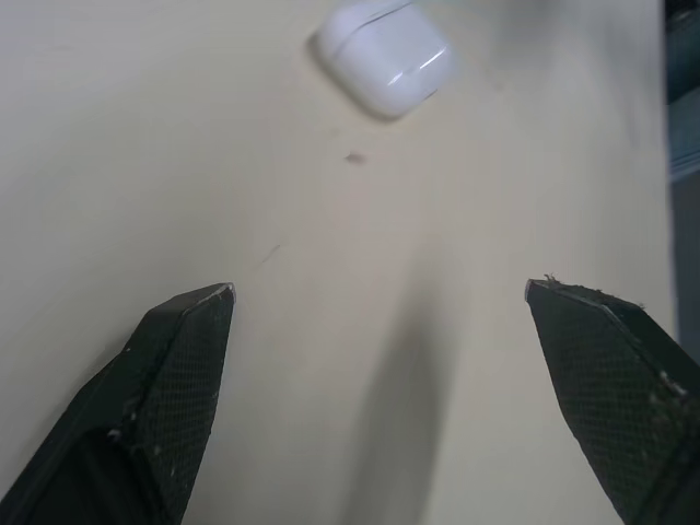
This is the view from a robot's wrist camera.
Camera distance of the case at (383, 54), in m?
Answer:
I'd say 0.143 m.
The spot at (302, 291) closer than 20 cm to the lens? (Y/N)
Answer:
Y.
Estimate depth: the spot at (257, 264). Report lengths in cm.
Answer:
Its depth is about 10.7 cm.
